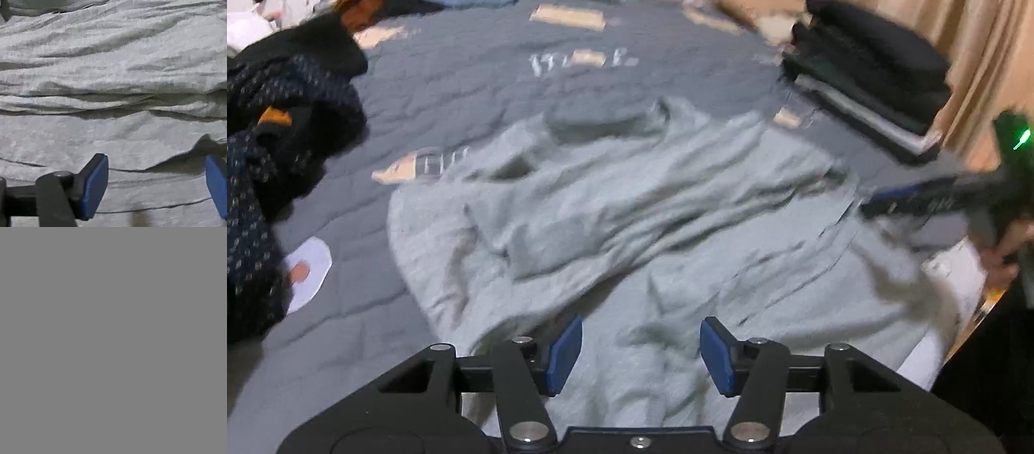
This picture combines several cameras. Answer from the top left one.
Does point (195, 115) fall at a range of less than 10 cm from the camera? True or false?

false

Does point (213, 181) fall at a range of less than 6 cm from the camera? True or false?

false

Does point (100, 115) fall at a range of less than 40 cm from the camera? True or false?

true

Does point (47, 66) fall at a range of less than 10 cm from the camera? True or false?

false

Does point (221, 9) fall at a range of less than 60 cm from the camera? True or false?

true

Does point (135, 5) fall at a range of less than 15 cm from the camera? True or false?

false

